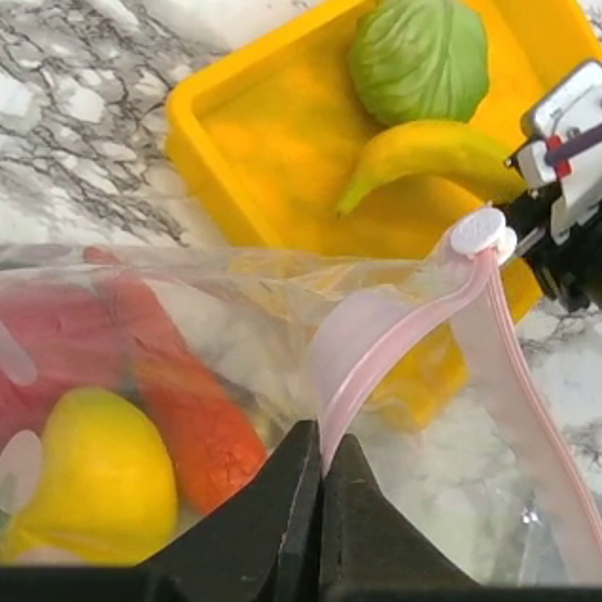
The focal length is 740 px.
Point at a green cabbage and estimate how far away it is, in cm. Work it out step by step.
Location: (417, 53)
Edge pixels: (349, 56), (487, 56)
Size in the image = 487 - 349 = 138 px
Actual size ≈ 9.4 cm
Depth = focal length × actual size / size in the image = 740 × 9.4 / 138 = 50.4 cm
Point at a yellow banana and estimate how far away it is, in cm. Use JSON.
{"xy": [451, 150], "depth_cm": 46.0}
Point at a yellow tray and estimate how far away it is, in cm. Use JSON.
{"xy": [269, 125], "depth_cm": 49.9}
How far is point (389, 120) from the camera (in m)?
0.52
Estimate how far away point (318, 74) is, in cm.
52.5
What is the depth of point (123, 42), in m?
0.45
